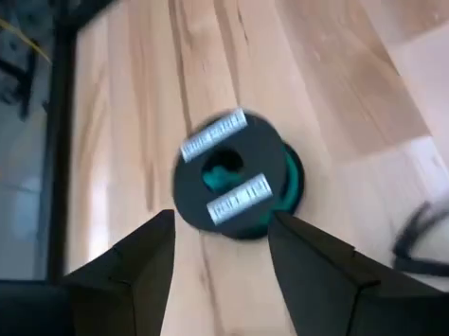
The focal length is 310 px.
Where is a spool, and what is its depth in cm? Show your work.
Location: (239, 169)
Opposite edges: (187, 223), (280, 139)
Span in pixels = sqrt((280 - 187)^2 + (223 - 139)^2) = 125 px
Physical span ≈ 5.9 cm
Depth = focal length * physical span / span in pixels = 310 * 5.9 / 125 = 14.6 cm
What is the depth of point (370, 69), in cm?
16.5
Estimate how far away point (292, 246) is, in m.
0.083
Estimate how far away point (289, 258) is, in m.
0.085
